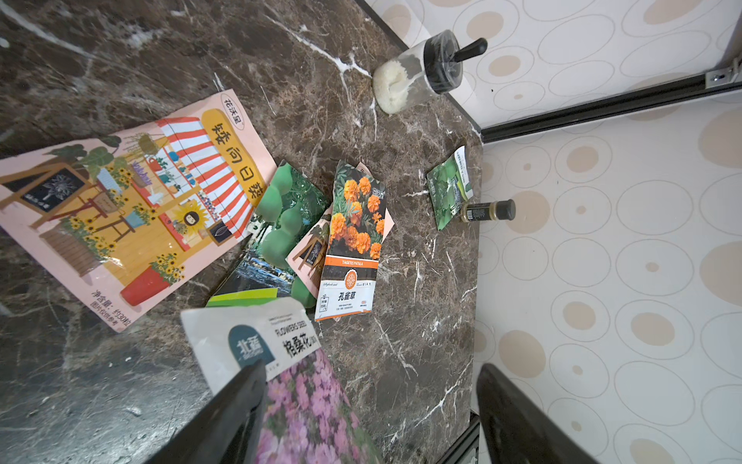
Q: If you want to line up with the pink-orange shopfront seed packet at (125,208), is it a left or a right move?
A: Left.
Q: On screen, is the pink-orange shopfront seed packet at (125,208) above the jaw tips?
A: Yes.
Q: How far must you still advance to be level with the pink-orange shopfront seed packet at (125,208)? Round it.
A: 0.11 m.
